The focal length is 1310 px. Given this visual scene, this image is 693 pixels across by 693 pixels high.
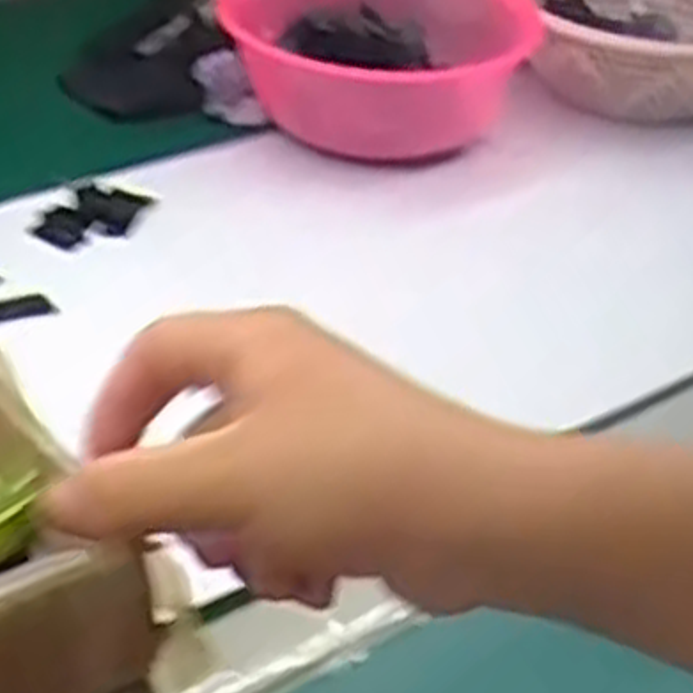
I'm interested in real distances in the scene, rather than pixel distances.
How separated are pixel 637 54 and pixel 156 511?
587 millimetres

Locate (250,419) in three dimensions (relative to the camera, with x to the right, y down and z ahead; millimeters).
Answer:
(-23, 17, 315)

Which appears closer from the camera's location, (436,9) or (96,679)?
(96,679)

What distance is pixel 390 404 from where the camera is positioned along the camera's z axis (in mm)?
307

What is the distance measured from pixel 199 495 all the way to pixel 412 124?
0.500 metres

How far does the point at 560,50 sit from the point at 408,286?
0.185m

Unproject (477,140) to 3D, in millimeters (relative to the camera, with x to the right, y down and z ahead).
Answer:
(82, -127, 823)

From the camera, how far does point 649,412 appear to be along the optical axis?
137.7cm

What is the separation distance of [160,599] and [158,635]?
0.036ft

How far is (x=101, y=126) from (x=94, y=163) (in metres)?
0.025

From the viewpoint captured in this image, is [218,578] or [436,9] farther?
[436,9]

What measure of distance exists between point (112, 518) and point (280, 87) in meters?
0.513

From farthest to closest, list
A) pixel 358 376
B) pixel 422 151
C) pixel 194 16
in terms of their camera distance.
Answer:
pixel 194 16, pixel 422 151, pixel 358 376

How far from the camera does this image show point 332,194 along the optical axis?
0.810m

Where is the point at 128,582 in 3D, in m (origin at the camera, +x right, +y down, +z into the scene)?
(-0.054, 0.059, 0.327)

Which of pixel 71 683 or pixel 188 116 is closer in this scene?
pixel 71 683

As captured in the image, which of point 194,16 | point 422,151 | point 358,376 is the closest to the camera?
point 358,376

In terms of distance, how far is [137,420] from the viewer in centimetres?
36.0

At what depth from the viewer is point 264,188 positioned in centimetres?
79.3

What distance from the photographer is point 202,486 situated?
1.027 ft

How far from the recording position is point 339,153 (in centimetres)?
79.4

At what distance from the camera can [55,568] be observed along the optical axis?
316 mm

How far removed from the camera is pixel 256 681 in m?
0.476
